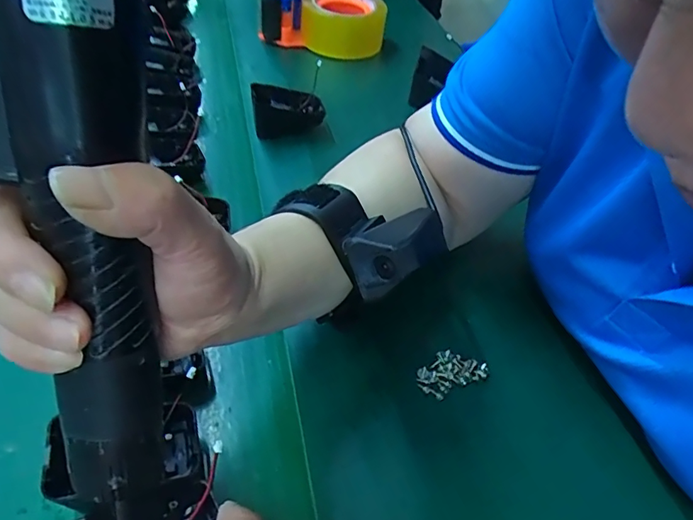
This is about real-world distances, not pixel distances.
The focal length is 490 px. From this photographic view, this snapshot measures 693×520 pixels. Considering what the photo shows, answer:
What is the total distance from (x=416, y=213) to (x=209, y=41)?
48.4cm

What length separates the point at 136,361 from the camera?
17.0 centimetres

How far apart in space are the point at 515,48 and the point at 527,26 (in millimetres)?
11

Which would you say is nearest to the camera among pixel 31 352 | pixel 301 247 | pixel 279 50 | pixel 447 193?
pixel 31 352

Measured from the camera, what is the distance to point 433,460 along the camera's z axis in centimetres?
27.7

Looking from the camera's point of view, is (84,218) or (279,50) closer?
(84,218)

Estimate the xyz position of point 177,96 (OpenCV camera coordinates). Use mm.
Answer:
(-172, -166, 499)

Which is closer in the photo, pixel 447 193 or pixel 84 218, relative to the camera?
pixel 84 218

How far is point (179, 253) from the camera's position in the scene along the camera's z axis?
0.519 feet

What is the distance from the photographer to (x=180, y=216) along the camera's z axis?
0.477 ft

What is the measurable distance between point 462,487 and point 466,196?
0.17 meters

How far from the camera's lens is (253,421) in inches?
11.40

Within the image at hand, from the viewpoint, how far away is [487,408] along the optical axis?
295 mm

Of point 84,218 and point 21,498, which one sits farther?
point 21,498

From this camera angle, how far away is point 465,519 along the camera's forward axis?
0.26m

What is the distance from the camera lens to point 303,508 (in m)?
0.25

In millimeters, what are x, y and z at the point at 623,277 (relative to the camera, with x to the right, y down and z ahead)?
(143, 9, 255)

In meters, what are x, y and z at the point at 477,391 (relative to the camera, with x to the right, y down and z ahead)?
(0.080, 0.080, 0.299)

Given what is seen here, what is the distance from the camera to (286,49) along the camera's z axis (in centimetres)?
60.9

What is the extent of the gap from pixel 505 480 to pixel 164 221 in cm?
23.5

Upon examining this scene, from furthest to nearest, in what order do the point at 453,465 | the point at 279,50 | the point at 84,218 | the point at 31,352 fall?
the point at 279,50 > the point at 453,465 > the point at 31,352 > the point at 84,218

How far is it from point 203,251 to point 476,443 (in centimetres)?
20.4

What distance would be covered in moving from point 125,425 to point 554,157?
248 mm
